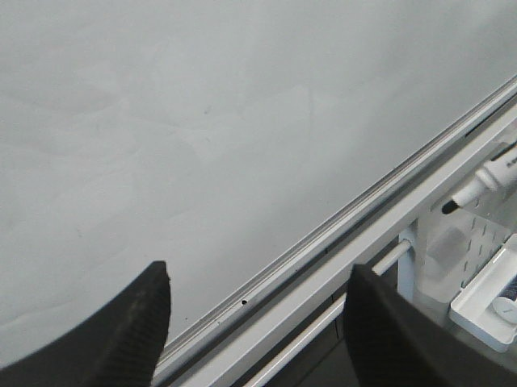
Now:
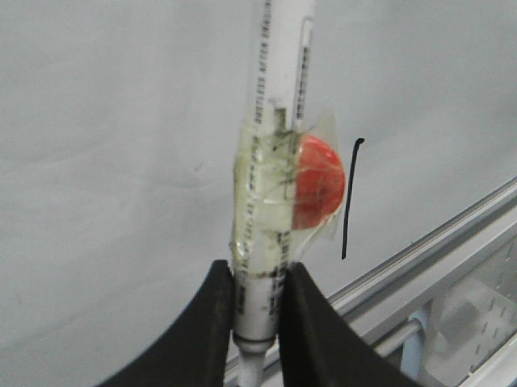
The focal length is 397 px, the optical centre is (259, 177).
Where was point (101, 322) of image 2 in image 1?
[148, 247]
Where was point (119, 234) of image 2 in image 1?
[155, 173]
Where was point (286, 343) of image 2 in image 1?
on the gripper
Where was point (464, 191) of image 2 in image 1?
[434, 119]
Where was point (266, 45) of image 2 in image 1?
out of view
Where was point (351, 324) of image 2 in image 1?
[351, 245]
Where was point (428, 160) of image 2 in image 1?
[399, 93]
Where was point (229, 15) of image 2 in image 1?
out of view
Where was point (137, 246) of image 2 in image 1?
[169, 183]
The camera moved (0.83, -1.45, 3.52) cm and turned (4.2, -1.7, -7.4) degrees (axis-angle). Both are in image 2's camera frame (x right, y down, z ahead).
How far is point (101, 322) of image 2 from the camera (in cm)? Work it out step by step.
Match in image 1: (148, 247)
Lens distortion: small
Without the rotation = (148, 247) rotated by (-4.2, 1.7, 7.4) degrees = (149, 262)
Shift in y = 262 − 322 = -60 px
Pixels from centre = 262 − 177 = 85 px
Depth = (focal length × move down − pixels from centre × move ahead) ÷ shift = (397 × (-1.45) − 85 × 3.52) ÷ (-60) = (-575.65 − 299.2) ÷ (-60) = -874.85 ÷ (-60) = 14.6 cm
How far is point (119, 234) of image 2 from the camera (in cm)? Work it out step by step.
Match in image 1: (155, 173)
Lens distortion: small
Without the rotation = (155, 173) rotated by (-4.2, 1.7, 7.4) degrees = (167, 189)
Shift in x = 167 − 119 = 48 px
Pixels from centre = 167 − 259 = -92 px
Depth = (focal length × move right − pixels from centre × move ahead) ÷ shift = (397 × 0.83 − (-92) × 3.52) ÷ 48 = (329.51 − (-323.84)) ÷ 48 = 653.35 ÷ 48 = 13.6 cm
